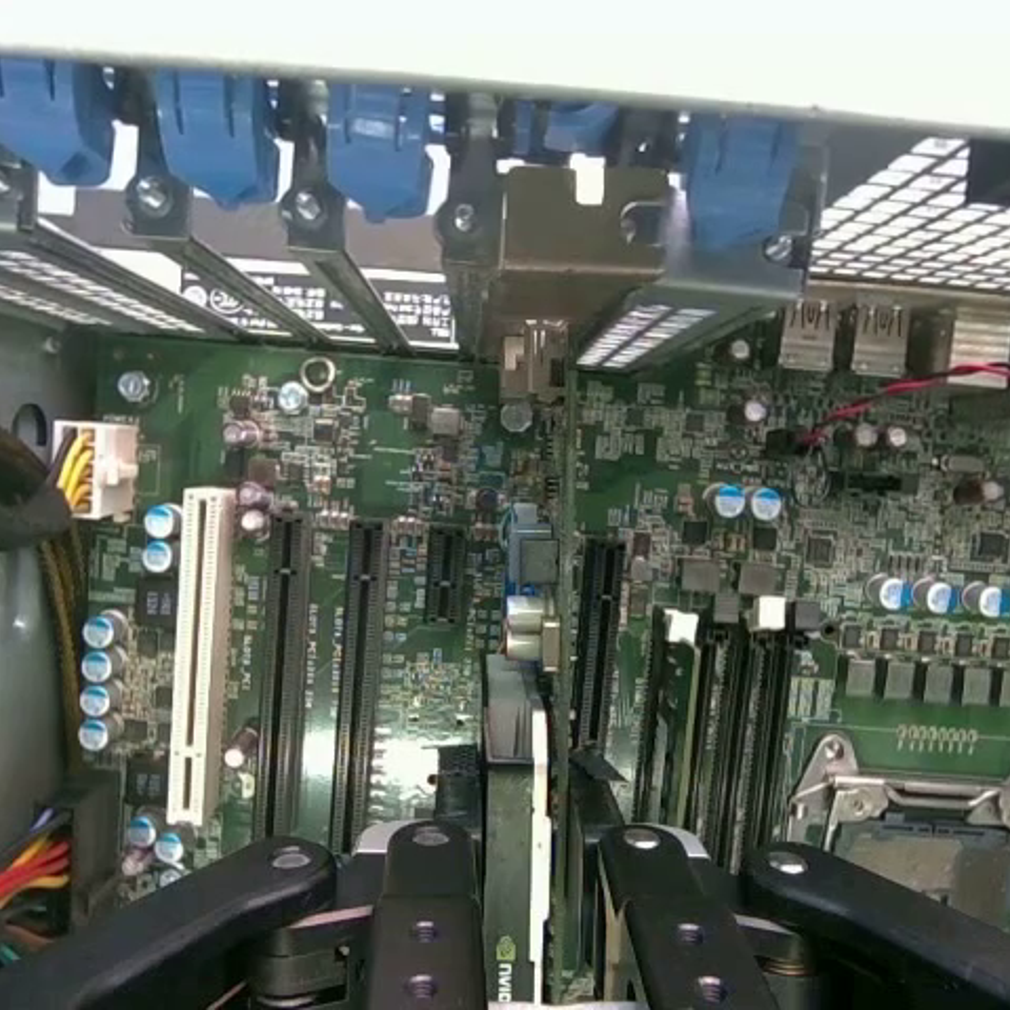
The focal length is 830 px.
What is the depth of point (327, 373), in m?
0.215
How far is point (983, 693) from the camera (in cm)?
21.8
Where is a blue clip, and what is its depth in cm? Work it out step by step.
Pixel: (211, 116)
Opposite edges: (162, 143), (272, 127)
Size in pixels = √((272 − 162)² + (143 − 127)²) = 111 px
Physical size ≈ 1.2 cm
Depth = focal length × physical size / size in pixels = 830 × 1.2 / 111 = 9.0 cm
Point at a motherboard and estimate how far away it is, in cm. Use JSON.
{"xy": [421, 453], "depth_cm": 21.7}
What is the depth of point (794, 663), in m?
0.220
